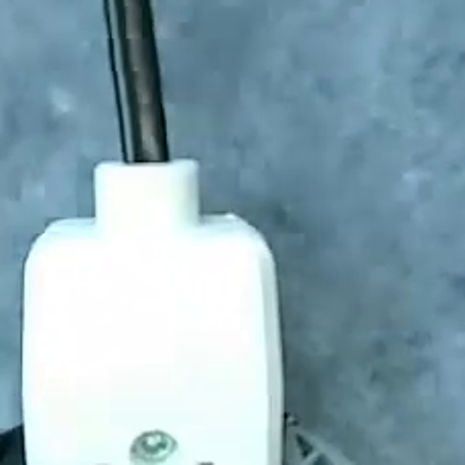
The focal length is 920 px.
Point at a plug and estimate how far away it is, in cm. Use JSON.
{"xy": [153, 321], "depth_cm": 10.6}
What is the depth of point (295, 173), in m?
0.118
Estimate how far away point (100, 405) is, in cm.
10.9
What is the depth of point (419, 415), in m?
0.132
